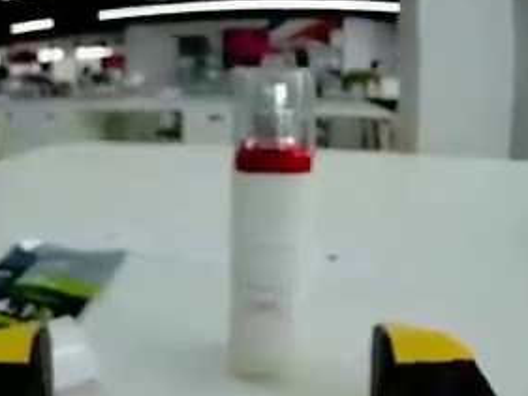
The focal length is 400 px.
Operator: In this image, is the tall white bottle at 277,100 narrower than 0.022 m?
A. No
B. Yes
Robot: A
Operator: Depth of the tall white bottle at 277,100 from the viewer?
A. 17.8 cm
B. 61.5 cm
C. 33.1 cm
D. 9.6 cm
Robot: A
